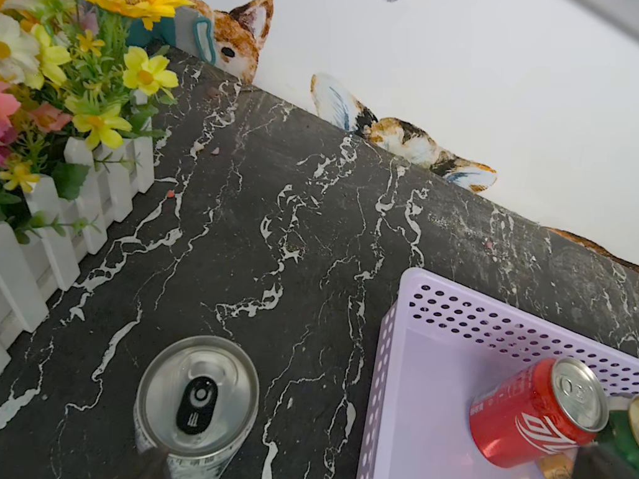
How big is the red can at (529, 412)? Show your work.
Actual size ≈ 12.2 cm
Edges: (470, 431), (603, 389)
Size in pixels = √((603 − 470)² + (431 − 389)²) = 139 px
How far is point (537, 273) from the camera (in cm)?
56.9
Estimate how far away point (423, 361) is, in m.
0.418
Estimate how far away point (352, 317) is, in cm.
42.2
